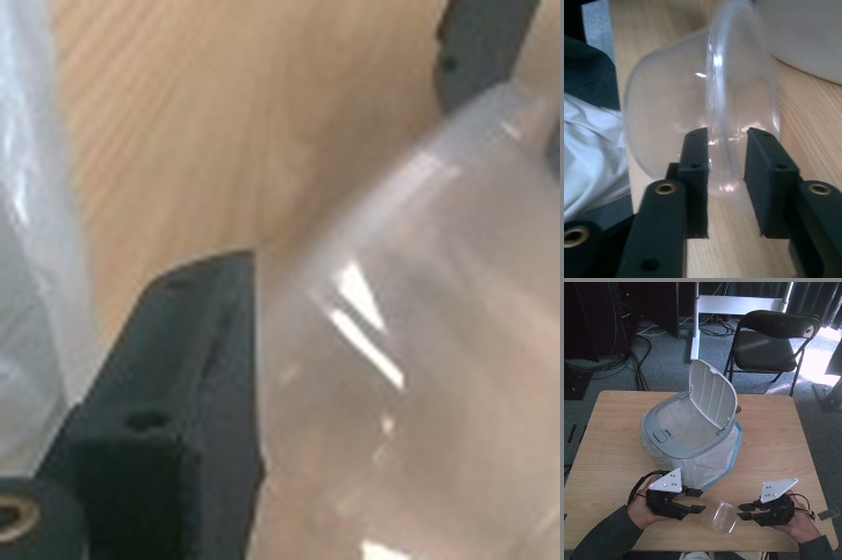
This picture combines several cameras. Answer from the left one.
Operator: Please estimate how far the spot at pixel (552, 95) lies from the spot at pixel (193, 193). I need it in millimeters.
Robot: 128 mm
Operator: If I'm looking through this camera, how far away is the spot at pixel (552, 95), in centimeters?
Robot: 35.3 cm
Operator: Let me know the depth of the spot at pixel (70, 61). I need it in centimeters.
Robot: 35.1 cm
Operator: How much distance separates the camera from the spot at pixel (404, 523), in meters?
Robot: 0.243 m
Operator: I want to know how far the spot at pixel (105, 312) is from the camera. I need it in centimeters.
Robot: 28.2 cm
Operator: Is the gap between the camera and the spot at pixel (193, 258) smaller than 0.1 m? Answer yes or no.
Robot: No
